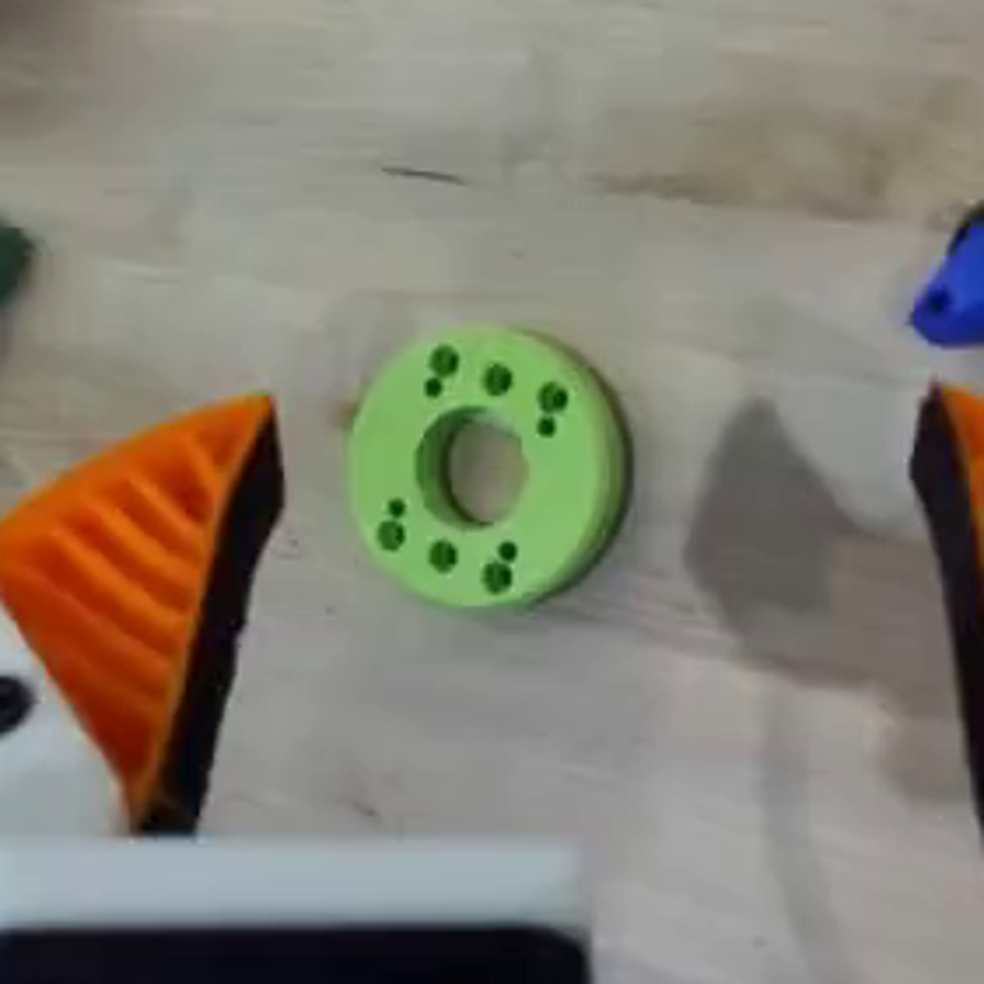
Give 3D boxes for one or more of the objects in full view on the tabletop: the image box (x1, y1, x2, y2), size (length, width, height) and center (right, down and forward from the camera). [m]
green plastic ring: [347, 326, 630, 609]; [0.089, 0.084, 0.022]; [0.001, -0.008, 0.406] m

